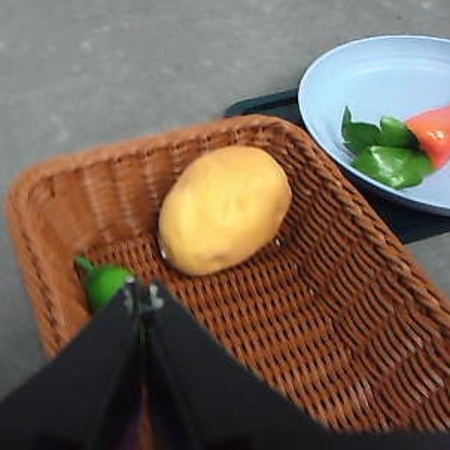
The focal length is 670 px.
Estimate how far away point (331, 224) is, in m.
0.396
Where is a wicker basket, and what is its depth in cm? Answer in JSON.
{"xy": [331, 313], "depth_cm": 38.7}
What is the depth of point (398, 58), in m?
0.580
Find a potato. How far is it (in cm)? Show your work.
Pixel: (225, 206)
Edge pixels: (160, 239), (286, 176)
Apparent size = √((286 - 160)² + (239 - 176)²) = 141 px
True size ≈ 8.3 cm
Distance = focal length · true size / apparent size = 670 · 8.3 / 141 = 39.4 cm
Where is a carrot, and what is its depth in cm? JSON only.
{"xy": [440, 128], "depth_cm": 47.8}
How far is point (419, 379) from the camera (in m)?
0.336
